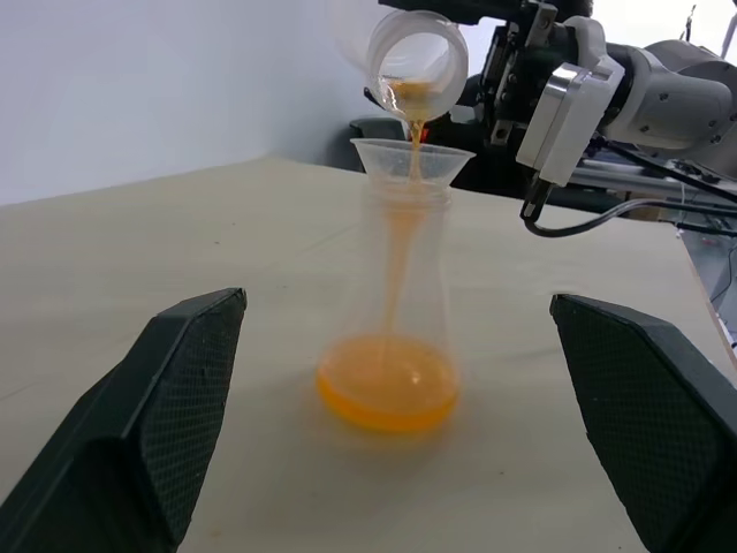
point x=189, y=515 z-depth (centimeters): 7.2
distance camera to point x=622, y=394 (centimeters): 7.6
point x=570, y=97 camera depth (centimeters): 19.7
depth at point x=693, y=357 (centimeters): 6.8
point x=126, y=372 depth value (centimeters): 6.3
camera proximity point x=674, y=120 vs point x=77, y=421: point x=77, y=421
